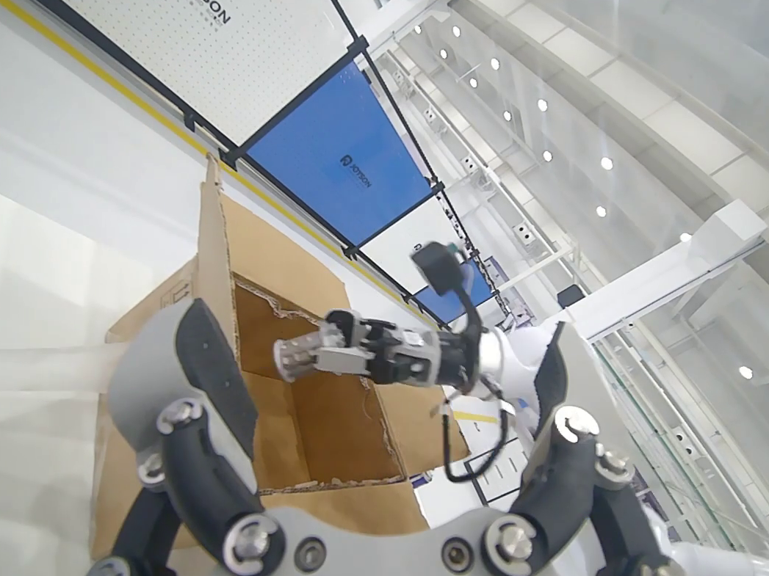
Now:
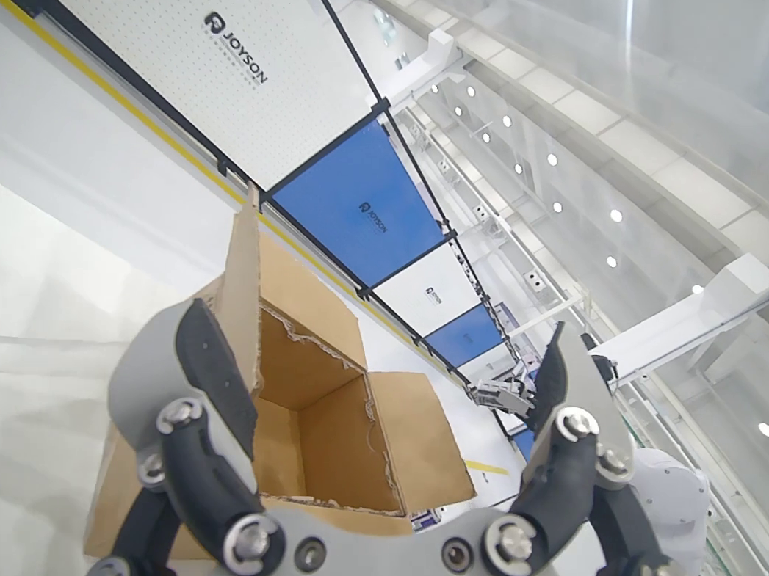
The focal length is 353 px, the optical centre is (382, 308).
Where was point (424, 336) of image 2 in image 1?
[414, 293]
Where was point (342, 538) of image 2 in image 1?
on the gripper
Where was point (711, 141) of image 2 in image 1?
[704, 82]
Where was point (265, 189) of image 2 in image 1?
[238, 145]
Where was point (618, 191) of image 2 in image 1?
[609, 137]
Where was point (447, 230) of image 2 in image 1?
[434, 183]
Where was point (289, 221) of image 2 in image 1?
[267, 178]
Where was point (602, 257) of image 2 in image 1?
[592, 207]
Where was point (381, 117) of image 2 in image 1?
[361, 62]
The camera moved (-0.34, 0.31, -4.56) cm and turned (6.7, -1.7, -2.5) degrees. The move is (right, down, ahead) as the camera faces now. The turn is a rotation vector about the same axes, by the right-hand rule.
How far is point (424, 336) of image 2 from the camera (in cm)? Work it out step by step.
Same point in image 1: (414, 293)
Lens distortion: small
With the camera's turn undone = (414, 293) rotated by (-6.7, 1.7, 2.5) degrees = (424, 336)
Disparity in x = 424 - 424 = 0 px, too small to triangulate
Estimated depth ~ 467.9 cm
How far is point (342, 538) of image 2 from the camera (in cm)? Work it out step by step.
Same point in image 1: it moves with the camera, so can't triangulate
Estimated depth ~ 6.2 cm
